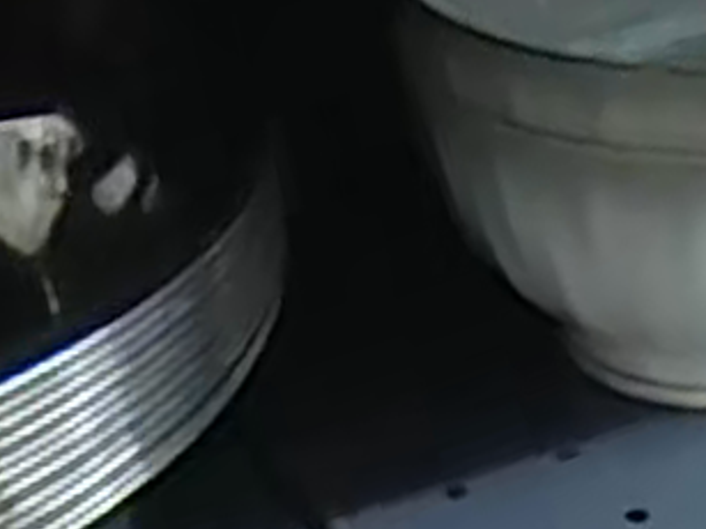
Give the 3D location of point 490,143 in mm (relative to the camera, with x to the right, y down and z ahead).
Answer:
(25, -22, 340)

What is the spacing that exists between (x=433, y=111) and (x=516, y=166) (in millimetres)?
24

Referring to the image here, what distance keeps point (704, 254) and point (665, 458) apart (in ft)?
0.170

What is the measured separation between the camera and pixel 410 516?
348 mm

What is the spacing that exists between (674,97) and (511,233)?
4.7cm

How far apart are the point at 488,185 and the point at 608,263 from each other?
0.028 meters

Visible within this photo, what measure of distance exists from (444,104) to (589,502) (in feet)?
0.263

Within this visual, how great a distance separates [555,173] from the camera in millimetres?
332

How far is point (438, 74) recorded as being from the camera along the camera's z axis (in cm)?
34.9

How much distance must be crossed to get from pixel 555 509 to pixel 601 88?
0.269 ft

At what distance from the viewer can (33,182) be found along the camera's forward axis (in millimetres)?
329

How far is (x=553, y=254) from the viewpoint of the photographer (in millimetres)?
343

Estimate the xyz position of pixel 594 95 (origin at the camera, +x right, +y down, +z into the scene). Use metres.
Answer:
(0.042, -0.029, 0.320)

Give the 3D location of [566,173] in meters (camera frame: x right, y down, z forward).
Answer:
(0.038, -0.016, 0.329)

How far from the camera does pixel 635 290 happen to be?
33.5cm

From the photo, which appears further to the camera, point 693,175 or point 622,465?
point 622,465

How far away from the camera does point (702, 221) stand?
1.052 ft

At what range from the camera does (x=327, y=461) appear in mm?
366

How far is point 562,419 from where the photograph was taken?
0.374 m
